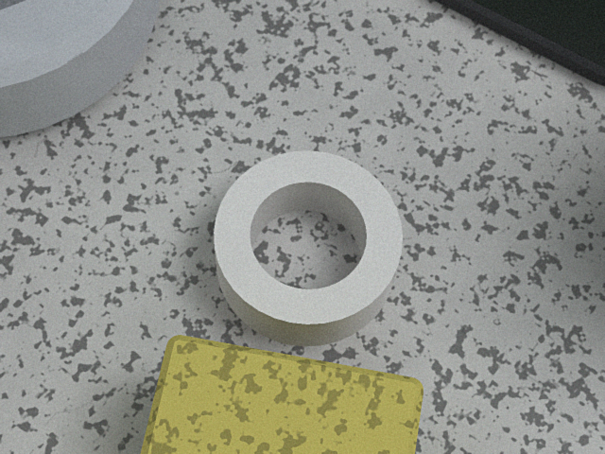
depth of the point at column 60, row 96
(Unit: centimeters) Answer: About 33.4 centimetres
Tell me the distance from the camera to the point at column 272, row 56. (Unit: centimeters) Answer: About 36.1 centimetres
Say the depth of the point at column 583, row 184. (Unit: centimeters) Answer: About 34.6 centimetres
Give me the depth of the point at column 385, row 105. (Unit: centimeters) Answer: About 35.5 centimetres
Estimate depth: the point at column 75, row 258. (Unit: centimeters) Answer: About 33.1 centimetres
